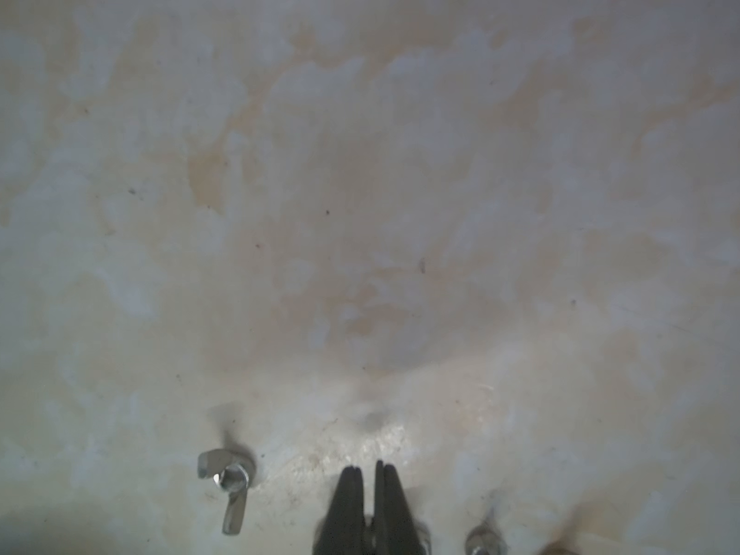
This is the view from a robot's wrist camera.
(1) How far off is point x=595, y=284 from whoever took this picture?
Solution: Around 114 millimetres
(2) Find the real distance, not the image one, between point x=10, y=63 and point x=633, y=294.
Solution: Around 229 millimetres
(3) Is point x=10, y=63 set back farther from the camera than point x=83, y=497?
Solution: No
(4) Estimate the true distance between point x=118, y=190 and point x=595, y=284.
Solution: Around 175 millimetres
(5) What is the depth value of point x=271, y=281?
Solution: Around 115 millimetres
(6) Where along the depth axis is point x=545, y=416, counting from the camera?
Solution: Around 122 millimetres
